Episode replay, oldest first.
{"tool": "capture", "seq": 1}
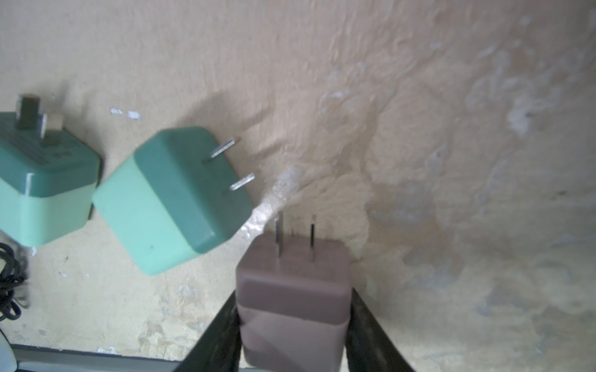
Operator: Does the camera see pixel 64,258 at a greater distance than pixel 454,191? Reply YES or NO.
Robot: YES
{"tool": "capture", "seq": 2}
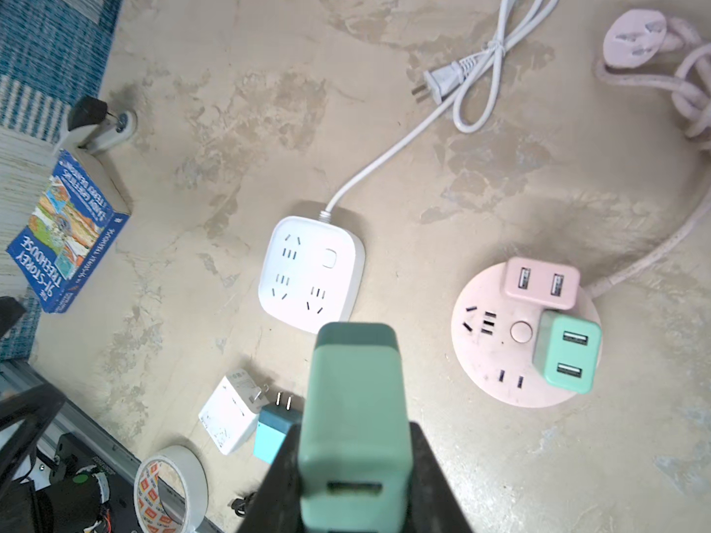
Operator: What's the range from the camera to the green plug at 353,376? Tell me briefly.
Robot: Maybe 9 centimeters.
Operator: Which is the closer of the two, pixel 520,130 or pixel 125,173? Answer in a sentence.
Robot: Pretty sure it's pixel 520,130.
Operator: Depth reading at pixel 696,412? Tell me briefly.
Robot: About 23 centimeters.
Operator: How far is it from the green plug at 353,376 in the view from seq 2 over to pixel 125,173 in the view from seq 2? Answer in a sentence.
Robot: It comes to 54 centimeters.
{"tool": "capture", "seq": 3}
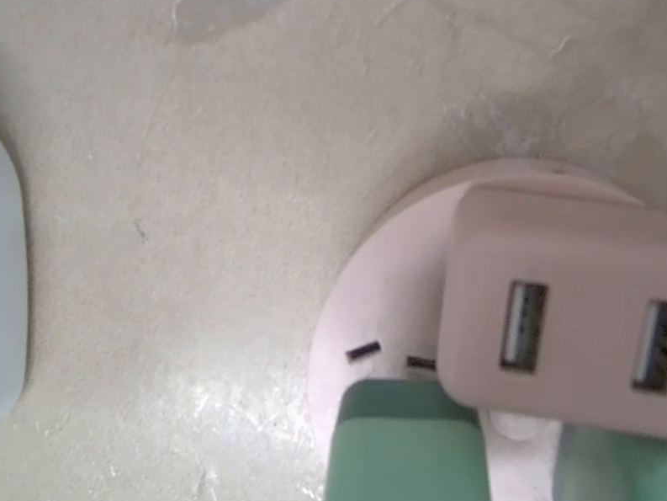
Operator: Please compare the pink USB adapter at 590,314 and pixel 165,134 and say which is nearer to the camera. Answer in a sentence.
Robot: The pink USB adapter at 590,314 is nearer the lens.
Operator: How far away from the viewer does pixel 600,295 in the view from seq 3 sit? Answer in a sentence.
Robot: That's 7 centimeters.
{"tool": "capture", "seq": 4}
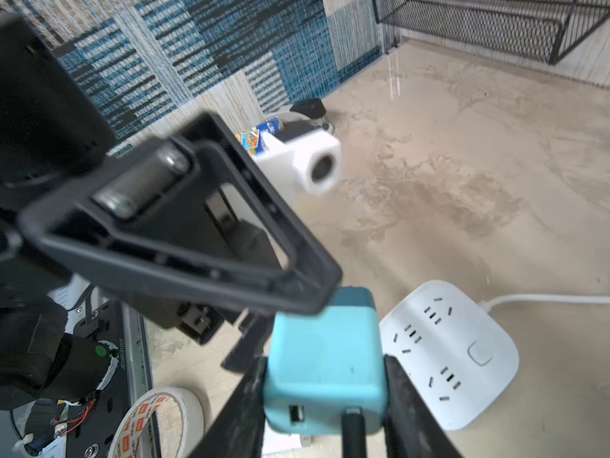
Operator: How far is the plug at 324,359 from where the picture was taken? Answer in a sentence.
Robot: It's 9 centimeters away.
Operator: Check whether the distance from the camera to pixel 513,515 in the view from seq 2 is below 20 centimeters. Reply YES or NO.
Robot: NO
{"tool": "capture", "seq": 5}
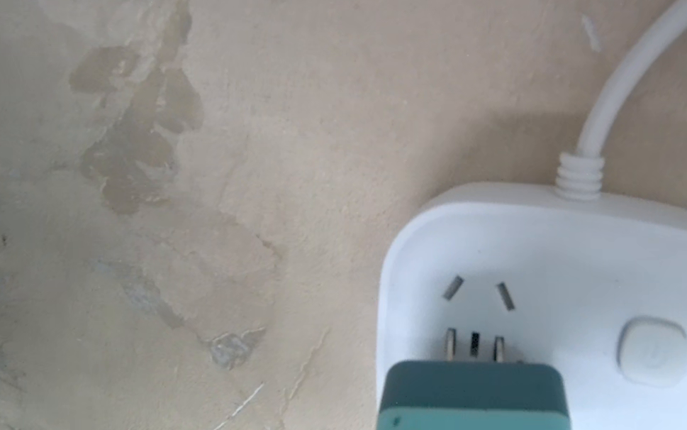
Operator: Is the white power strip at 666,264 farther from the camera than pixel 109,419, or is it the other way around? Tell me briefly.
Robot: Pixel 109,419, by depth.
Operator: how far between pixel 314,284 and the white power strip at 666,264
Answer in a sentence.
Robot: That's roughly 11 centimeters.
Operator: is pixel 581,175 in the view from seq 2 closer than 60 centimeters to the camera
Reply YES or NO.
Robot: YES
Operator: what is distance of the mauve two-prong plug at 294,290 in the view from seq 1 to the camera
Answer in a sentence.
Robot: The depth is 7 centimeters.
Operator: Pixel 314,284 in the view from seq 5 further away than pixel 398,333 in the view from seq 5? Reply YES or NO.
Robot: YES
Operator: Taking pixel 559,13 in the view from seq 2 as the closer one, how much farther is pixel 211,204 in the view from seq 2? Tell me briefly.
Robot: By about 13 centimeters.
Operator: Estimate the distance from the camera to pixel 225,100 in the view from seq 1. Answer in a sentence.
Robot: It's about 8 centimeters away.
